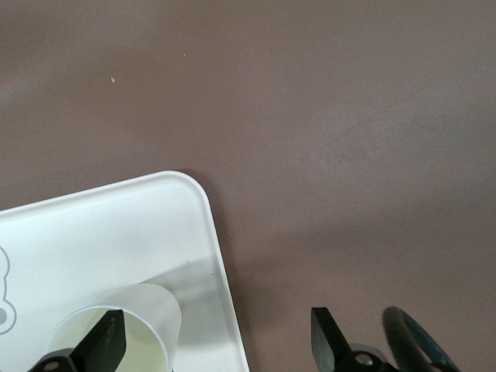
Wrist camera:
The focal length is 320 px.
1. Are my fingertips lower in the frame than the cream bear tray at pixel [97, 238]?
yes
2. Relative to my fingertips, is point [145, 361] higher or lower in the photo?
lower
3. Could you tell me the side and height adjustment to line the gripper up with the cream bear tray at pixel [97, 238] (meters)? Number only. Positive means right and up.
(-0.108, 0.013)
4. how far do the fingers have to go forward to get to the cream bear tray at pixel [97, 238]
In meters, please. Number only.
0.109
